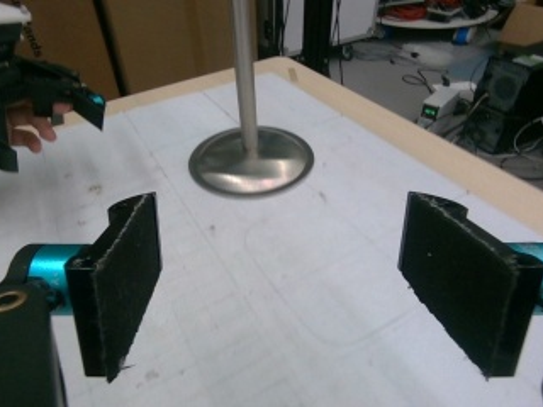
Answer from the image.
- the spot at (394, 17) distance to camera: 2512 mm.
- the spot at (85, 250) distance to camera: 71 mm.
- the spot at (26, 170) distance to camera: 436 mm.
- the spot at (343, 68) distance to camera: 2248 mm.
